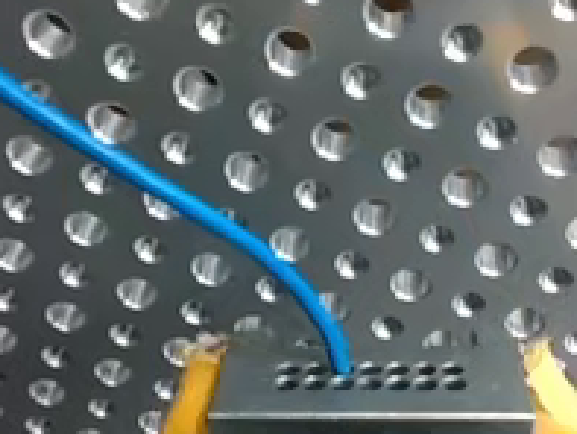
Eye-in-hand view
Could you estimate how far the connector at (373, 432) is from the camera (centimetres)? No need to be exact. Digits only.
11
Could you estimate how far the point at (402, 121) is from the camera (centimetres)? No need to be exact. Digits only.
17
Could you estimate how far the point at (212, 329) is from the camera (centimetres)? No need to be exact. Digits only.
21
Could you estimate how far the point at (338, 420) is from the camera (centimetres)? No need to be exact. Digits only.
11
